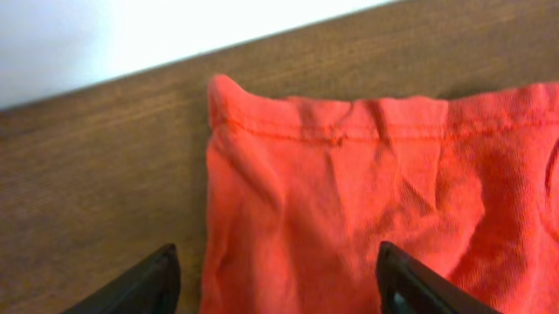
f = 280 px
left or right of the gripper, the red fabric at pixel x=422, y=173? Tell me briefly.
I'd say right.
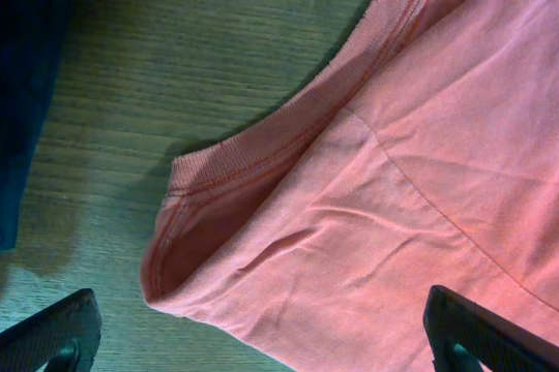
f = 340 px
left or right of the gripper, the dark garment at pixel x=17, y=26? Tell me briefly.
I'd say left.
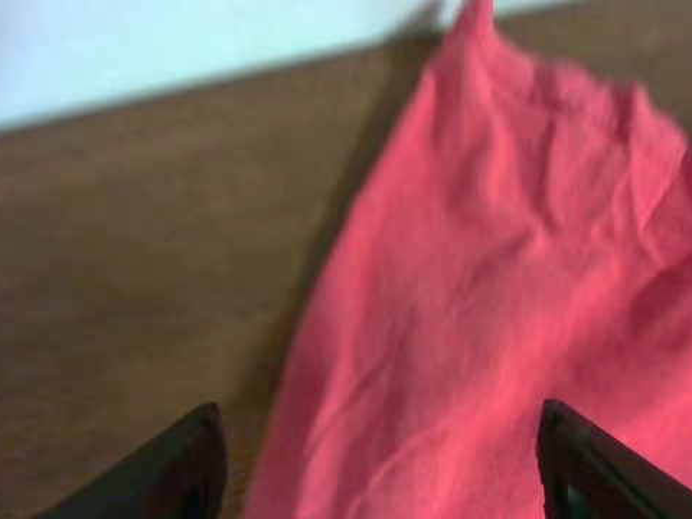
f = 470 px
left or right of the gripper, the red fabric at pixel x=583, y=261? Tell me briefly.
I'd say right.
